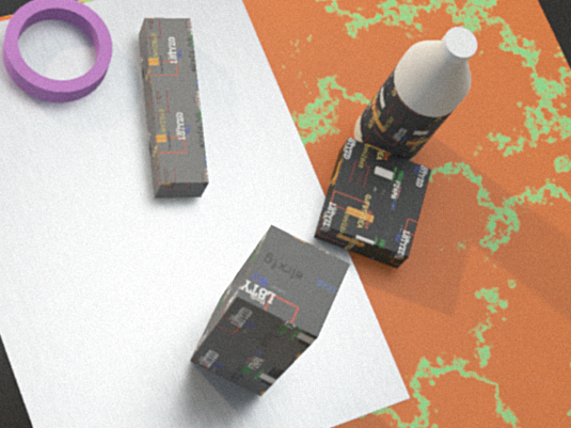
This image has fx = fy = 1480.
**Estimate depth: pixel (410, 88).**
1.34m.

**From the viewpoint of this shot, is pixel (402, 253) under 2.1m away? Reply YES or NO.**
YES.

**What distance separates the box near (373, 203) from the camera?**
1.42m.

